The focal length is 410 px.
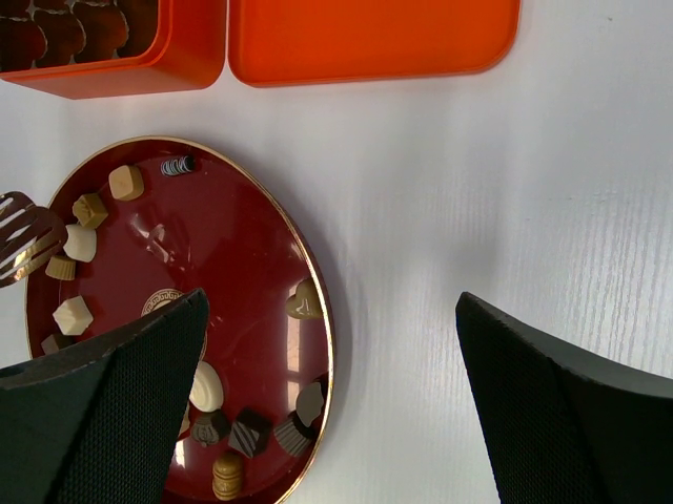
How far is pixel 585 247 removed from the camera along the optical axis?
0.22 m

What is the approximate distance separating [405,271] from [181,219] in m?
0.18

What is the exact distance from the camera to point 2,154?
1.328 ft

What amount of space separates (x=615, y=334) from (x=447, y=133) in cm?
14.3

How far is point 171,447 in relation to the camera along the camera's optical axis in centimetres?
11.9

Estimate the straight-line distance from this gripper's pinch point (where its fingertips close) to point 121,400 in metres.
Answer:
0.08

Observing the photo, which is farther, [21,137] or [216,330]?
[21,137]

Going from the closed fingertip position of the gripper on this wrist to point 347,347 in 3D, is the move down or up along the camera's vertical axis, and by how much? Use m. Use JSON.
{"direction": "down", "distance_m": 0.046}

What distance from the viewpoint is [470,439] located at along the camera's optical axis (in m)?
0.25

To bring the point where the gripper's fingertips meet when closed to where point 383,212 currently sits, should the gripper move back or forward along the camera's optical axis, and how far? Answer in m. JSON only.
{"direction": "forward", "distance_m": 0.111}

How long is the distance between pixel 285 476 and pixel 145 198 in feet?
0.78

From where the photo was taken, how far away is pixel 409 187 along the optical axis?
0.25 m

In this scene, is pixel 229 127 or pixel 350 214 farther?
pixel 229 127

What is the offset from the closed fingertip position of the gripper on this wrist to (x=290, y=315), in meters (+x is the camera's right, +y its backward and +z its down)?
(-0.029, -0.130, 0.026)

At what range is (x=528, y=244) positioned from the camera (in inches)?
9.03

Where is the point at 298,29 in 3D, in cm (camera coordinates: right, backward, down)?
(-2.7, -27.1, -14.7)

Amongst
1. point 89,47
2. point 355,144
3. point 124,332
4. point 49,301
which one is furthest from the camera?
point 49,301

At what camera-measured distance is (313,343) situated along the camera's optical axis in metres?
0.28

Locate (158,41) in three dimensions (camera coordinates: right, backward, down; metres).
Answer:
(-0.110, -0.249, -0.128)

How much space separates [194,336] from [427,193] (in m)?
0.17

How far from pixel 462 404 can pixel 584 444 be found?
0.621 feet

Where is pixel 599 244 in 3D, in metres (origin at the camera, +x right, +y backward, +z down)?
(0.139, -0.216, -0.004)

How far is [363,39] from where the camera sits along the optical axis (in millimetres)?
255

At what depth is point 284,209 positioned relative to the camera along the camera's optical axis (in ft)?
0.94

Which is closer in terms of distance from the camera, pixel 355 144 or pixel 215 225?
pixel 355 144

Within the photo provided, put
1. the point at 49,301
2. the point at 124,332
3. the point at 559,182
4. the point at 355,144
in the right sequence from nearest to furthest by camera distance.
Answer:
the point at 124,332 → the point at 559,182 → the point at 355,144 → the point at 49,301

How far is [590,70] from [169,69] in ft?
0.83
